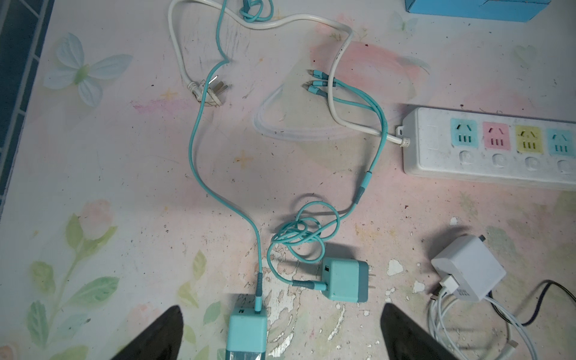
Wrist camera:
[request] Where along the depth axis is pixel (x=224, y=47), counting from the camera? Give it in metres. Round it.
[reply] 0.29 metres
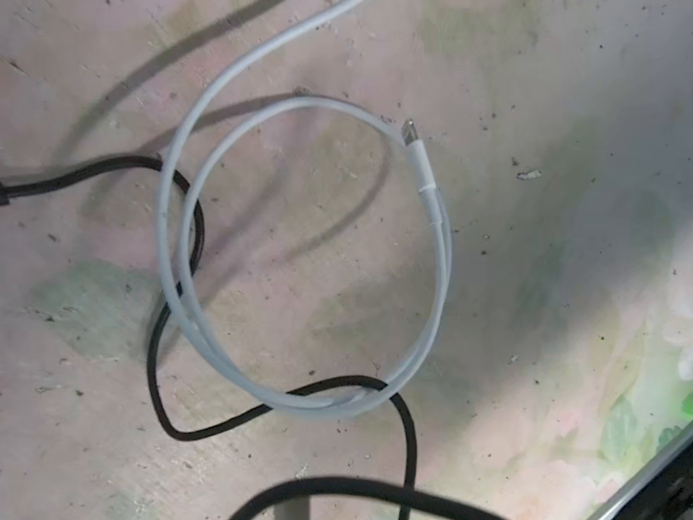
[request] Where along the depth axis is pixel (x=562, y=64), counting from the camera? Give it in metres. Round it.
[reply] 0.19 metres
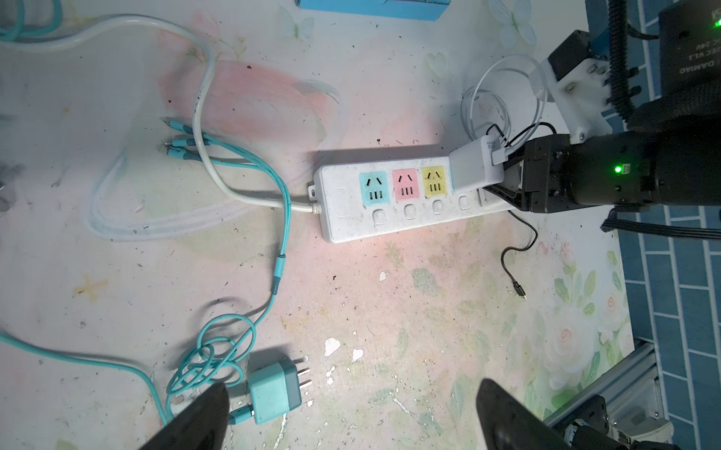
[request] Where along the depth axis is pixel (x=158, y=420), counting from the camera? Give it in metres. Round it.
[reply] 0.23 metres
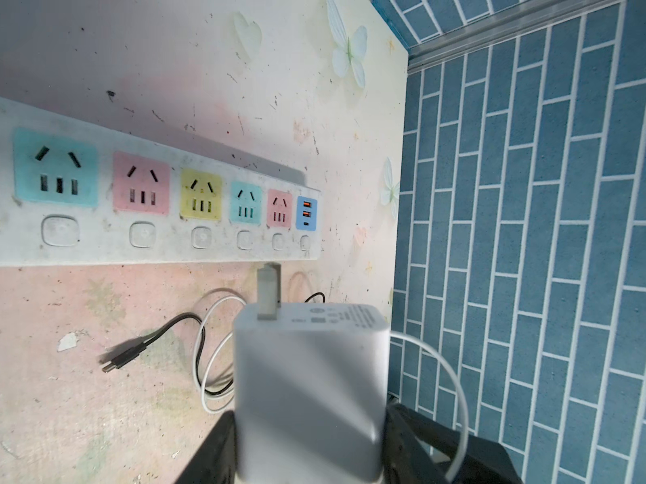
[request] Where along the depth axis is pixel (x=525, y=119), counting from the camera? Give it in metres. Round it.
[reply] 0.52 metres
